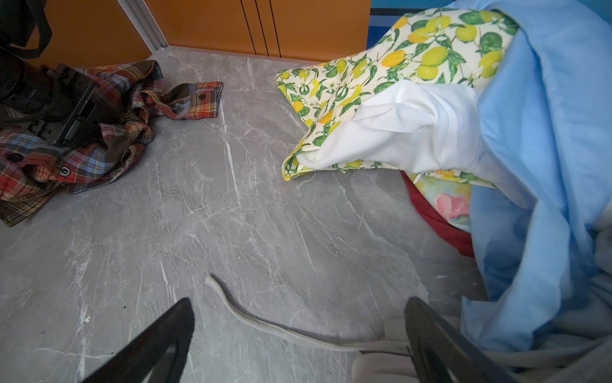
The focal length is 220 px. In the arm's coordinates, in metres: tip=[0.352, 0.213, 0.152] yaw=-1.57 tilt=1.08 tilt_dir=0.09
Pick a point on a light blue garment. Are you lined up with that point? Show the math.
Light blue garment: pixel (545, 112)
Where the gripper would land if lowered vertically: (320, 326)
Gap right in the picture ≈ 0.207 m
Gap up in the picture ≈ 0.137 m
Picture right, in the arm's axes = (cos(yaw), sin(yaw)) = (cos(-1.57), sin(-1.57)) = (0.001, -1.000)
Picture up, in the arm's axes = (-sin(yaw), cos(yaw)) = (1.000, 0.001)
Move = gap right · picture right + gap up · picture up = 0.207 · (0.001, -1.000) + 0.137 · (1.000, 0.001) = (0.137, -0.207) m
Goal = tip + move = (0.352, 0.213) + (0.137, -0.207) = (0.489, 0.006) m
Distance to move = √(0.137² + (-0.207)²) = 0.248 m
Lined up (within 0.02 m)? 0.248 ≥ 0.02, so no
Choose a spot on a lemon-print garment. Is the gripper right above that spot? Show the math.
Lemon-print garment: pixel (443, 45)
Where the gripper would land if lowered vertically: (320, 326)
Gap right in the picture ≈ 0.146 m
Gap up in the picture ≈ 0.215 m
Picture right, in the arm's axes = (cos(yaw), sin(yaw)) = (cos(-1.57), sin(-1.57)) = (0.001, -1.000)
Picture up, in the arm's axes = (-sin(yaw), cos(yaw)) = (1.000, 0.001)
Move = gap right · picture right + gap up · picture up = 0.146 · (0.001, -1.000) + 0.215 · (1.000, 0.001) = (0.215, -0.146) m
Goal = tip + move = (0.352, 0.213) + (0.215, -0.146) = (0.567, 0.067) m
Distance to move = √(0.215² + (-0.146)²) = 0.260 m
Lined up (within 0.02 m)? 0.260 ≥ 0.02, so no
